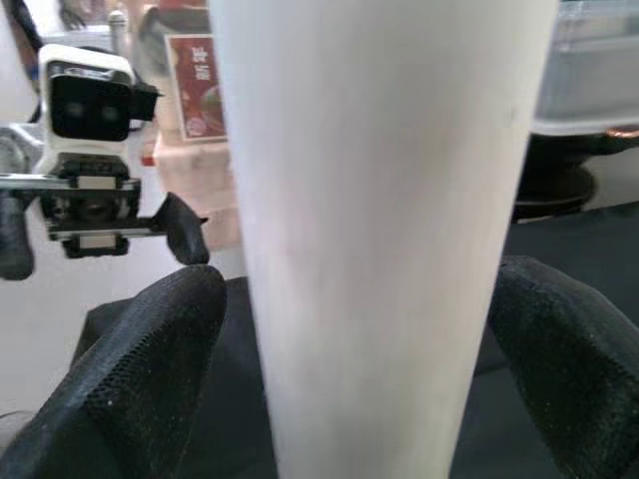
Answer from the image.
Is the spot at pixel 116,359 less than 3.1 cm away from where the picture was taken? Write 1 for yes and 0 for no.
0

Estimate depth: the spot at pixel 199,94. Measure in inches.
25.0 in

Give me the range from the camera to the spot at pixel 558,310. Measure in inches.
2.9 in

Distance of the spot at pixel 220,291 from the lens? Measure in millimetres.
93 mm

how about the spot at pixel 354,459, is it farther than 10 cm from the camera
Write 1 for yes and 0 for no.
0

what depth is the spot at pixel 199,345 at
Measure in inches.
3.1 in

